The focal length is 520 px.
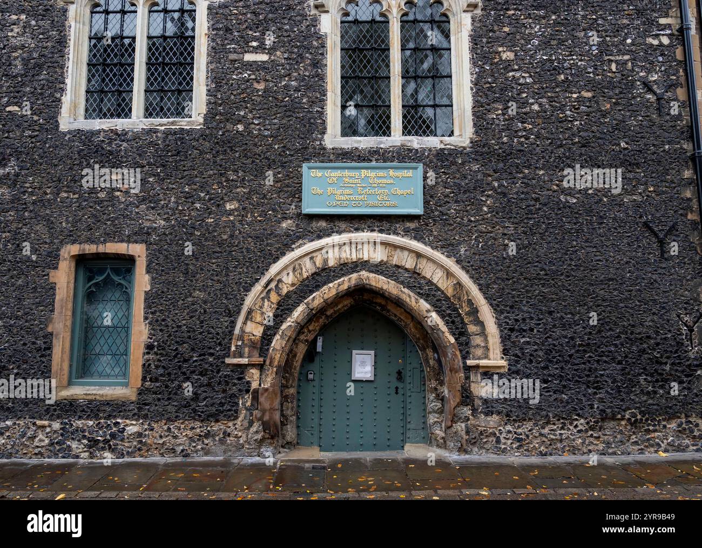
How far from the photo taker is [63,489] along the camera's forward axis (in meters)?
5.29

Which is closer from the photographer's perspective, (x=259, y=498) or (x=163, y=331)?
(x=259, y=498)

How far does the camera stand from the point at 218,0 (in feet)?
23.9

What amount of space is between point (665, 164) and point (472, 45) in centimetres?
307

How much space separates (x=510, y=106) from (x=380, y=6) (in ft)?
7.81

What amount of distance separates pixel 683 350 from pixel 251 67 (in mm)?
6833

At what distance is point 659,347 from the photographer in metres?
6.68

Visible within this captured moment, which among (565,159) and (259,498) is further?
(565,159)

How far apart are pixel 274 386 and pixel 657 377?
4.88m

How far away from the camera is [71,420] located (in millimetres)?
6492

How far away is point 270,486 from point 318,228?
319 cm

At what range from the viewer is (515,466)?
6055 mm

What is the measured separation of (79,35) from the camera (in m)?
7.28

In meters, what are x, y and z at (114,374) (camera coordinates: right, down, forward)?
(-3.09, 1.31, 6.79)

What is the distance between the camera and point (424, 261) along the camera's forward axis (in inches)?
267

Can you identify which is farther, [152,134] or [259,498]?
[152,134]

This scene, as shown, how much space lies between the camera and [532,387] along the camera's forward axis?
6.58m

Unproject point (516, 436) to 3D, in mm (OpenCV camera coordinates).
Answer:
(2066, 2028, 6477)

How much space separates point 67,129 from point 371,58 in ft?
14.1

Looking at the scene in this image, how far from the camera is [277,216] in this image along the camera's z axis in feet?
22.5
